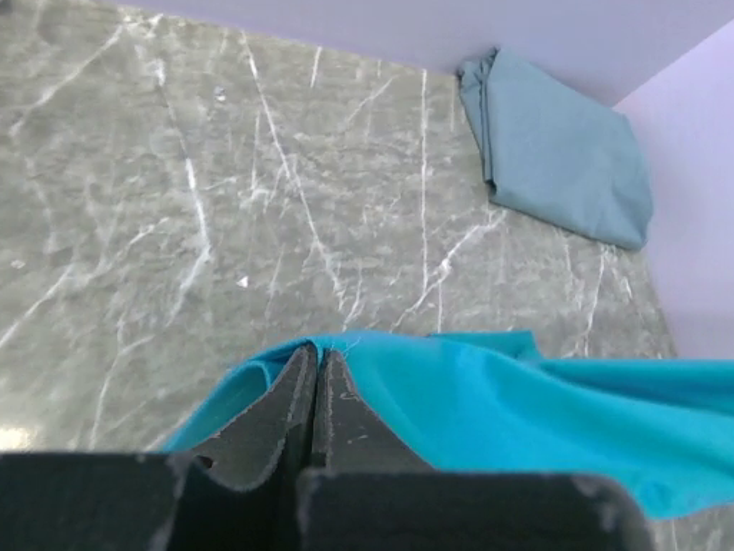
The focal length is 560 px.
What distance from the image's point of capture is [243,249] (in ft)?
1.67

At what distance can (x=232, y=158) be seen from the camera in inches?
21.19

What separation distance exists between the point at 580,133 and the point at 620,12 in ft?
0.49

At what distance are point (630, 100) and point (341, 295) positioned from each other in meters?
0.61

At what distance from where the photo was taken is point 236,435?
8.6 centimetres

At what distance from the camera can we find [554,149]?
0.74m

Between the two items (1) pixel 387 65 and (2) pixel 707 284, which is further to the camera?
(2) pixel 707 284

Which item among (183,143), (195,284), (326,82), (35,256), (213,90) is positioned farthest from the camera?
(326,82)

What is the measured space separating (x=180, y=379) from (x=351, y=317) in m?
0.17

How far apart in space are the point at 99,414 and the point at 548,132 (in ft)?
2.05

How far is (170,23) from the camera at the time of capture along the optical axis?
55.9 centimetres

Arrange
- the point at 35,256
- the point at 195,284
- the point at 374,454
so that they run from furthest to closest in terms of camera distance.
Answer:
the point at 195,284 → the point at 35,256 → the point at 374,454

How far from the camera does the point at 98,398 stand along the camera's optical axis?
1.330ft

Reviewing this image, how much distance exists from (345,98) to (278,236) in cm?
20.5

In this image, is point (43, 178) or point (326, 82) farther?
point (326, 82)

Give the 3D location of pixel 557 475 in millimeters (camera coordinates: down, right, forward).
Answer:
(12, 11, 33)

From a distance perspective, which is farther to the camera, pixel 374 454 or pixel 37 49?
pixel 37 49

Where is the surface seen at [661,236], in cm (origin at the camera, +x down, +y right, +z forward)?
(-5.6, 42.7, 82.7)

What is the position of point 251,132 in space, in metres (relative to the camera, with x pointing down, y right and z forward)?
(-0.142, -0.116, 0.559)

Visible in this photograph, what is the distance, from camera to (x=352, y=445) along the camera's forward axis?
8.2 centimetres

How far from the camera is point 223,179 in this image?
52.5 centimetres

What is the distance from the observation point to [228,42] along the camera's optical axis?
1.921 feet

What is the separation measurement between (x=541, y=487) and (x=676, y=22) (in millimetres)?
874
